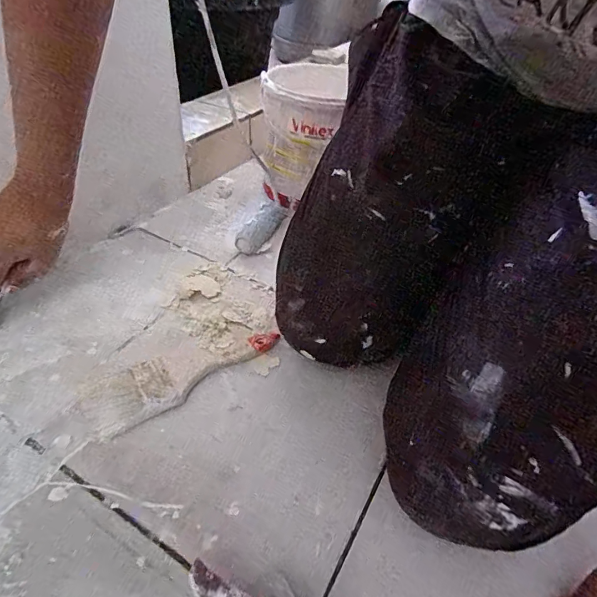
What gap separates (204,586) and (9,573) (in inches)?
6.00

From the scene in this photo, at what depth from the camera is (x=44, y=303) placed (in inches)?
19.91

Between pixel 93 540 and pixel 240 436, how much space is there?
13.9 centimetres

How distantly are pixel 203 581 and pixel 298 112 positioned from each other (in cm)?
54.4

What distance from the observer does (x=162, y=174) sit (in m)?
0.657

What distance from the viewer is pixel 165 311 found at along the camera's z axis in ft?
1.668

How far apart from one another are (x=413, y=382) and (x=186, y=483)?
21.2cm

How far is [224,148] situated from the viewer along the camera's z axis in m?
0.742

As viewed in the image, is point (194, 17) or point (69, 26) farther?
point (194, 17)

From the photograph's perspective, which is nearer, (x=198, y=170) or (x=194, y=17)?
(x=198, y=170)

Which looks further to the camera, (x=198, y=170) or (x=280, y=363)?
(x=198, y=170)

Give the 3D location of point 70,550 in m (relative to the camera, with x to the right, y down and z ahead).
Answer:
(-0.174, 0.192, 0.318)

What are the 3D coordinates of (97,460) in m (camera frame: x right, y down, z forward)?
(-0.177, 0.142, 0.368)

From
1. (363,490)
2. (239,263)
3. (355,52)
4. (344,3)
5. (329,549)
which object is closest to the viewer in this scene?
(329,549)

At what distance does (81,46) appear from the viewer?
368mm

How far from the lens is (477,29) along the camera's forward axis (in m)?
0.346

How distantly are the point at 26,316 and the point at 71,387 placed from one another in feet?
0.419

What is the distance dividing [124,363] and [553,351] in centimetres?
39.1

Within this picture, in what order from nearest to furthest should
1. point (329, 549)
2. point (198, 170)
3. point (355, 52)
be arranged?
point (329, 549), point (355, 52), point (198, 170)

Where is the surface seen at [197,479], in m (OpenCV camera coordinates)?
(-0.088, 0.157, 0.363)

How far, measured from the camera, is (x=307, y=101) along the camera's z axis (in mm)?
569

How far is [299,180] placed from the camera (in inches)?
25.28

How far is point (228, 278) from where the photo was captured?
0.559m
